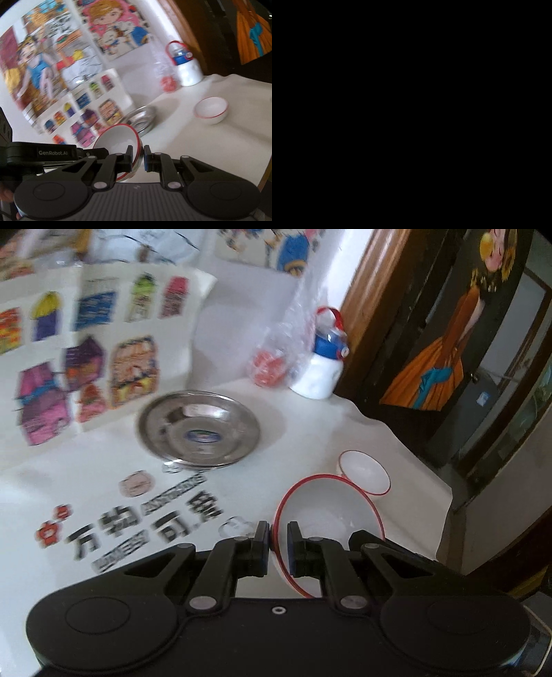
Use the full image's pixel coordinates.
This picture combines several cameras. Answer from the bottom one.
Comparing how far the white table cover located at (304,422) and the steel plate located at (200,428) are from the camera, the nearer is the steel plate.
From the steel plate located at (200,428) to the white table cover located at (304,422) it is 19 cm.
Seen from the camera, point (231,556) lies at a depth of 9 cm.
The distance separating point (492,532) and point (127,468) is roughly 139 cm.
The vector from point (396,349) to point (128,484) has a length of 79 cm.
In the real scene, point (231,556) and point (134,331) are separated by 32 cm, point to point.
Point (109,391) has a depth from the camera of 29 cm.
